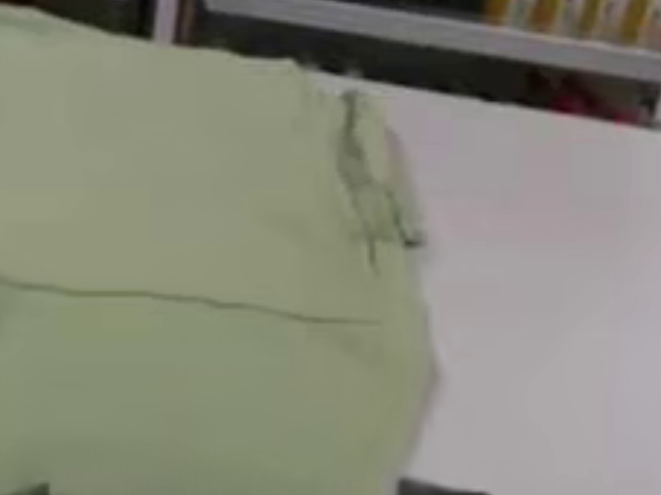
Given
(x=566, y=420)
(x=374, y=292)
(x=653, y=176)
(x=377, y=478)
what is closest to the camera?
(x=377, y=478)

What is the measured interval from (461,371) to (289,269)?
0.080 metres

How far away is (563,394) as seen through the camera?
342mm

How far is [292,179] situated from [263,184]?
0.020 meters

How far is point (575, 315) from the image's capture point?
40.8cm

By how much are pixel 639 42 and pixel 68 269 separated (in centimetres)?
142.6

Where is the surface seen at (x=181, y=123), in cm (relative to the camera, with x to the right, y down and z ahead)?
(-8.0, -6.4, 51.8)

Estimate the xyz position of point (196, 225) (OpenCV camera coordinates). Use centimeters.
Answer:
(-5.6, -0.8, 39.8)

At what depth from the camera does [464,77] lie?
1.812m

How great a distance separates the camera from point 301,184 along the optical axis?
0.467 meters

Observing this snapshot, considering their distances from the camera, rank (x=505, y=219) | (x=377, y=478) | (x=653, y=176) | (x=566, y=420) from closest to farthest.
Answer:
1. (x=377, y=478)
2. (x=566, y=420)
3. (x=505, y=219)
4. (x=653, y=176)

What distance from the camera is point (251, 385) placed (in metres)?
0.296

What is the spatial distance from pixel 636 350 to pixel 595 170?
0.248 meters

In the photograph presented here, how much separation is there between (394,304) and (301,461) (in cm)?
11.3

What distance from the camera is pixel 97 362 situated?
11.40 inches

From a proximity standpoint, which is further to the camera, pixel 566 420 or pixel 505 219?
pixel 505 219

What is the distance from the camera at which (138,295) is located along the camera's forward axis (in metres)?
0.334

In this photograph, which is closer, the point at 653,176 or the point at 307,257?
the point at 307,257

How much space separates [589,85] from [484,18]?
1.171 ft

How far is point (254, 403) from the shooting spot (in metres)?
0.287

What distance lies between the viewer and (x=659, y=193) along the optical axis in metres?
0.596

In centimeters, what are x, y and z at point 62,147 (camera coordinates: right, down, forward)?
(-12.6, -4.7, 45.3)
